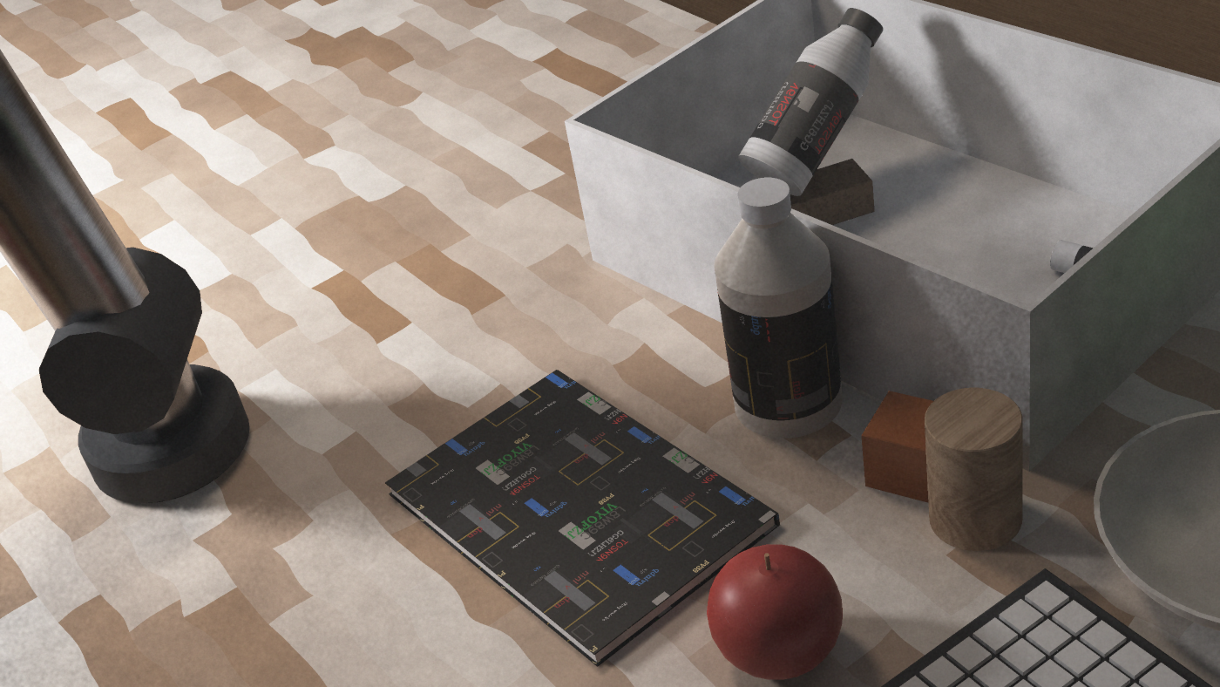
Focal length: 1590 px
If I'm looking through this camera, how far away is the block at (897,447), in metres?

0.916

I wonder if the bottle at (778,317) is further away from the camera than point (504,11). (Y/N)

N

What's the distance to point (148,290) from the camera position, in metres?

1.004

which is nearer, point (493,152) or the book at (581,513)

book at (581,513)

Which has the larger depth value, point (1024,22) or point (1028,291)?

point (1024,22)

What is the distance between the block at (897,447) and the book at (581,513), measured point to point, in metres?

0.191

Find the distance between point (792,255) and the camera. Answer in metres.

0.925

